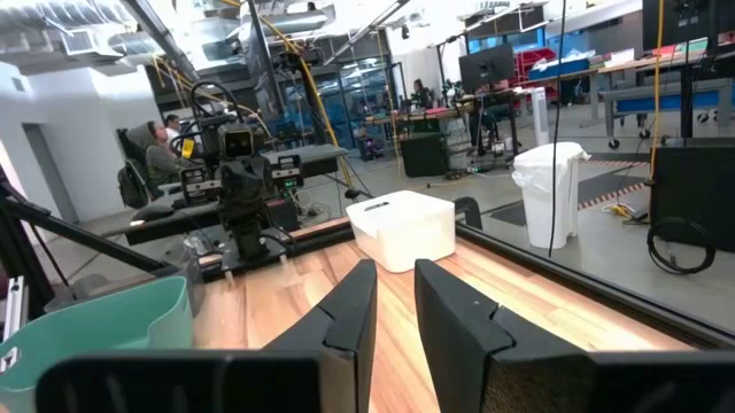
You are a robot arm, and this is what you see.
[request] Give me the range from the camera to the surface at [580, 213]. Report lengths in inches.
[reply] 109.4
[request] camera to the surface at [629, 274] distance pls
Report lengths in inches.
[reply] 73.1
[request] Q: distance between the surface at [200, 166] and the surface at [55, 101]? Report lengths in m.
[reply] 4.285
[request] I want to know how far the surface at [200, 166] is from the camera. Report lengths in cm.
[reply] 55.2
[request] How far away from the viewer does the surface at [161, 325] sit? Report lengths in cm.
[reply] 41.9
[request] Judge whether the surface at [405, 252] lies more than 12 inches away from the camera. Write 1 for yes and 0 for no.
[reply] 1
